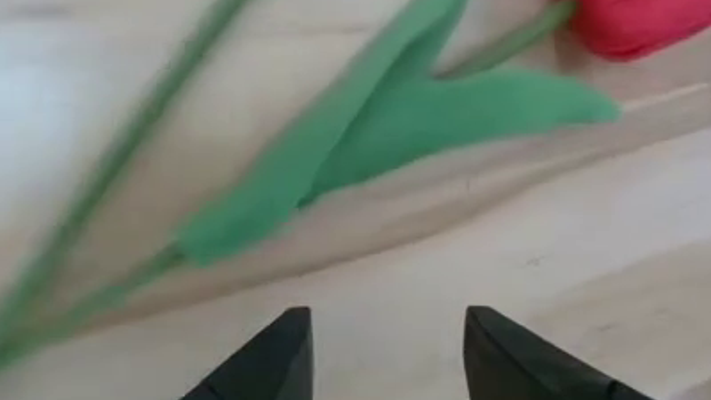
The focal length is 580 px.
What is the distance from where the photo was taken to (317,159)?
0.126 meters

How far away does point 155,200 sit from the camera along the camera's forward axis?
119mm

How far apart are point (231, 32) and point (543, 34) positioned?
0.077 metres

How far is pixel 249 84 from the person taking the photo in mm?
124

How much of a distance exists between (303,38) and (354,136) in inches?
0.94

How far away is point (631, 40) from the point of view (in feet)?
0.462

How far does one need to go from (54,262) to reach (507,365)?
8.9 cm

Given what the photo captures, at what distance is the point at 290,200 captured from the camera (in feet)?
0.412

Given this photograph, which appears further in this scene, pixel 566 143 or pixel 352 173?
pixel 566 143

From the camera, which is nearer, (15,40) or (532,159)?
(15,40)

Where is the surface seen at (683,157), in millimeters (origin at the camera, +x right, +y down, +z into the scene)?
(91, -12, 163)

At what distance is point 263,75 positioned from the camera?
0.125 m

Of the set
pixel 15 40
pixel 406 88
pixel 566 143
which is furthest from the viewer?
pixel 566 143

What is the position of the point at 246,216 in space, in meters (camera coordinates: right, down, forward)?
(-0.024, 0.004, 0.123)

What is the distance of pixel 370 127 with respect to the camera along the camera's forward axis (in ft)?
0.421

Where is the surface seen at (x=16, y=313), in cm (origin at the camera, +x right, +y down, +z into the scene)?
(-6.8, 2.3, 11.1)

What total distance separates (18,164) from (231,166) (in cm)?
4.1

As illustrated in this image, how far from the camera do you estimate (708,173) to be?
16.6 cm

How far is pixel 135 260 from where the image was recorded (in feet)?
0.386

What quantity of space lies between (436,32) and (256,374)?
0.092 m

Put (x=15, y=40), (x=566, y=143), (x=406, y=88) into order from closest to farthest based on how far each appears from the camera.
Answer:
(x=15, y=40) → (x=406, y=88) → (x=566, y=143)

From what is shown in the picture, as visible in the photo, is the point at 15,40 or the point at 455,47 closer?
the point at 15,40

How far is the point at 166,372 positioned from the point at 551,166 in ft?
0.347
